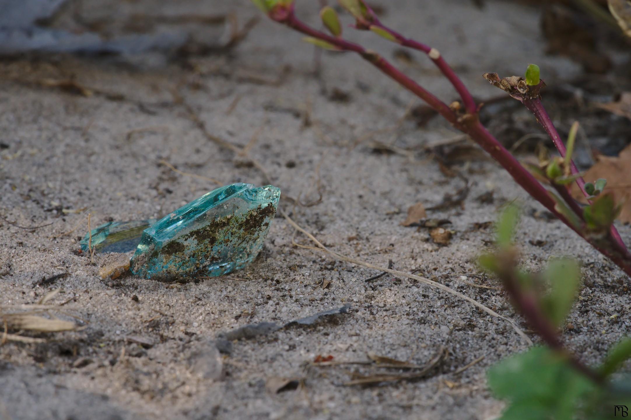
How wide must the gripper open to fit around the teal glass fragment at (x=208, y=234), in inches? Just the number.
0.8
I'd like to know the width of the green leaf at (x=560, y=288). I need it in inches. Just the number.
0.3
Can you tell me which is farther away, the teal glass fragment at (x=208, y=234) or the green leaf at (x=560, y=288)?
teal glass fragment
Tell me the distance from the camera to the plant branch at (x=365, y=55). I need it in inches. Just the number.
7.3
